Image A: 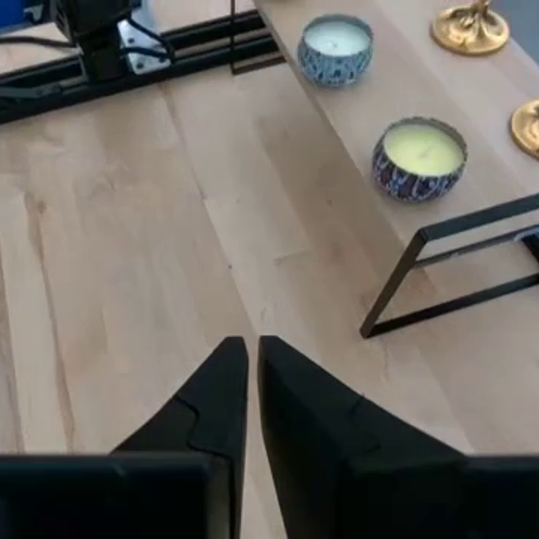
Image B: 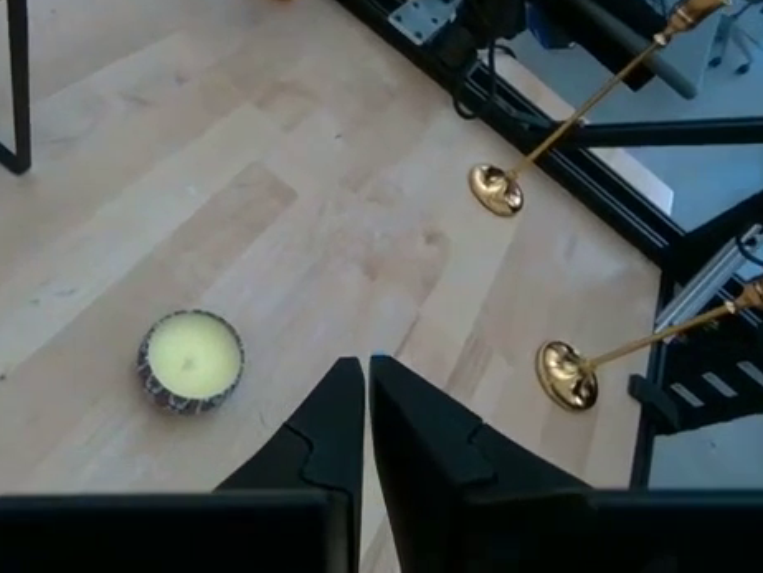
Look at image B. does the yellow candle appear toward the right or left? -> Left.
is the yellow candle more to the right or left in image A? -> Right.
